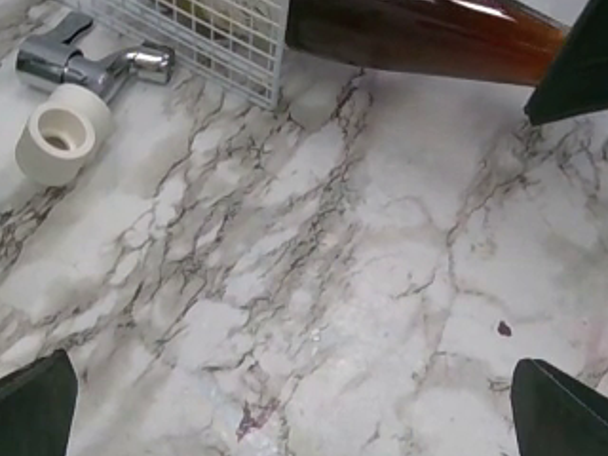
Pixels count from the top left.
Relative to the white cap at (67, 126), is the wine bottle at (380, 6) on the left or the right in the image?
Answer:
Right
For reaching the white cap at (67, 126), does the wine bottle go up or down in the picture?
Answer:
Down
